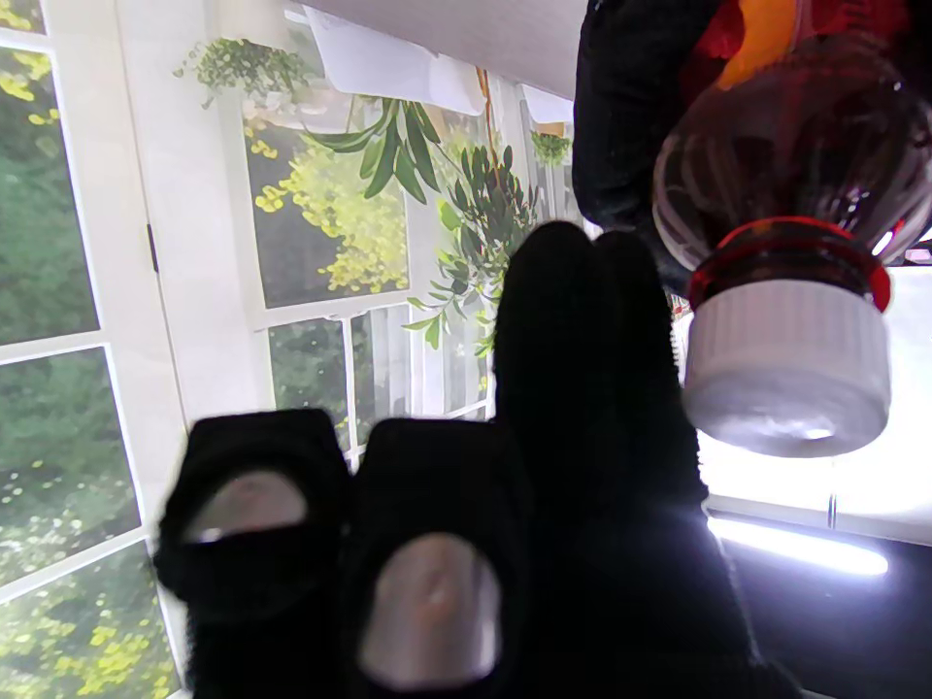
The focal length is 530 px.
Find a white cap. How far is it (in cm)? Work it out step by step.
Position in the image: (787, 352)
Endpoints: (782, 455), (797, 280)
Size in the image = √((797 − 782)² + (455 − 280)²) = 176 px
True size ≈ 3.1 cm
Distance from the camera = focal length × true size ÷ size in the image = 530 × 3.1 ÷ 176 = 9.3 cm
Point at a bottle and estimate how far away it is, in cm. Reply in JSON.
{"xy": [796, 185], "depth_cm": 10.2}
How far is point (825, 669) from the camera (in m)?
2.062
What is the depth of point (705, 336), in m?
0.095
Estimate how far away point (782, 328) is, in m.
0.087
